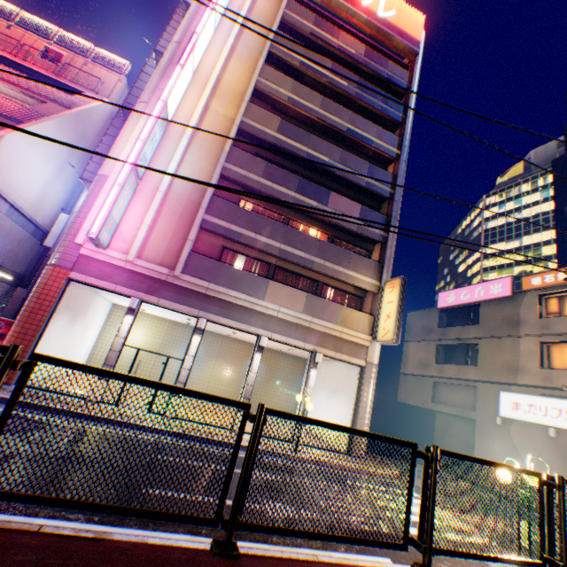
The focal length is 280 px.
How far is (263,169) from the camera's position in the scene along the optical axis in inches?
598

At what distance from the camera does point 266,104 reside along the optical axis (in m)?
17.8

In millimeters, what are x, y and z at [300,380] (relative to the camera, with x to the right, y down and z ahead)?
(1286, 7223, 21109)

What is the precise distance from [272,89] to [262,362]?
17.6 metres

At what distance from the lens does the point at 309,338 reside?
14102 mm

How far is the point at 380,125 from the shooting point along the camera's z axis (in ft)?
67.9

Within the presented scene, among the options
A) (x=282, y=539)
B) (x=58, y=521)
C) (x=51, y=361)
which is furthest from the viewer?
(x=282, y=539)

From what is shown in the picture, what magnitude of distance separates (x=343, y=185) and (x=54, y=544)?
19.1 meters

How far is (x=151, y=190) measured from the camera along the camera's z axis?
13.2 metres

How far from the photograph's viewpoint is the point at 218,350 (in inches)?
776

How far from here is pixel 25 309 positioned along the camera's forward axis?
35.7 ft

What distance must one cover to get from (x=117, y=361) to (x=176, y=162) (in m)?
9.32

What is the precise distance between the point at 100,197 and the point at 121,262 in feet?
9.75

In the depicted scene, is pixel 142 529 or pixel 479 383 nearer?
pixel 142 529

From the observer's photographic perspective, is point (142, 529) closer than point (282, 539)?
Yes

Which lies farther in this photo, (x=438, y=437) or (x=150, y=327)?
(x=438, y=437)

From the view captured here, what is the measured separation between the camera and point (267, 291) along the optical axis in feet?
45.0

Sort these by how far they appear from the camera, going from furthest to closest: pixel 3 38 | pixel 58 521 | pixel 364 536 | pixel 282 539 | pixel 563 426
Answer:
1. pixel 3 38
2. pixel 563 426
3. pixel 282 539
4. pixel 58 521
5. pixel 364 536

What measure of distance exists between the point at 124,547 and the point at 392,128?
24.6 m

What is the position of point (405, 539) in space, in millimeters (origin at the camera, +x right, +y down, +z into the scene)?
(1454, 3050, 3383)

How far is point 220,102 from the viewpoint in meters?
15.5

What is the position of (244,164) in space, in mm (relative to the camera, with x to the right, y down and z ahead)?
(-2025, -6262, 14898)

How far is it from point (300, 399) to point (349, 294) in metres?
7.19
